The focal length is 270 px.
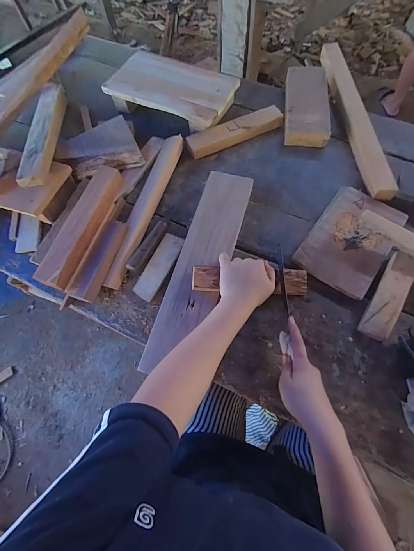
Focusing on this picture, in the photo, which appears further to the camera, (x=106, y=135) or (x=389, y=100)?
(x=389, y=100)

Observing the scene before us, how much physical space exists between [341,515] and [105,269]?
0.540m

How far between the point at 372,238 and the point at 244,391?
15.75 inches

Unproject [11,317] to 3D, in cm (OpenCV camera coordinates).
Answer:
(-95.4, 20.2, 133.6)

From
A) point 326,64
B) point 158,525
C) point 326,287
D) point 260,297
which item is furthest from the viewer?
point 326,64

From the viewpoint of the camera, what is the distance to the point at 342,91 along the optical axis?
0.728 meters

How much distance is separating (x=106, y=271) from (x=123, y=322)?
11.1cm

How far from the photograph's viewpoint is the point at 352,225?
1.862 ft

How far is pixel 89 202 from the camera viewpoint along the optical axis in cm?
58.8

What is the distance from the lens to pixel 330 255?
1.776 feet

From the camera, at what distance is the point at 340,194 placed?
0.602 meters

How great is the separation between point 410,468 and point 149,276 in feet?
1.820

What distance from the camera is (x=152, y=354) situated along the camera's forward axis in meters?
0.478

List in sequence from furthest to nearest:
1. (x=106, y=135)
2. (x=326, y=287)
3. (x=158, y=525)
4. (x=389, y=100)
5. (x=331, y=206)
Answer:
(x=389, y=100), (x=106, y=135), (x=331, y=206), (x=326, y=287), (x=158, y=525)

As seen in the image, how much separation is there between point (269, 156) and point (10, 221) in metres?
0.643

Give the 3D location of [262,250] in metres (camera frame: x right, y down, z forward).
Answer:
(0.118, -0.053, 0.573)

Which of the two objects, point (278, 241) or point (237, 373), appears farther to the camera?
point (278, 241)

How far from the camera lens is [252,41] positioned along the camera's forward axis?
1583mm

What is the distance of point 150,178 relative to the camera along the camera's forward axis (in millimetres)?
654

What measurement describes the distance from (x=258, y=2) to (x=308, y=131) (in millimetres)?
1334

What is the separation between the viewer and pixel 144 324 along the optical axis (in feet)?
1.758

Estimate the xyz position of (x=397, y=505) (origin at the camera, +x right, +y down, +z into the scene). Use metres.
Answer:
(0.690, 0.835, 0.958)

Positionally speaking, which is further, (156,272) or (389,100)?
(389,100)
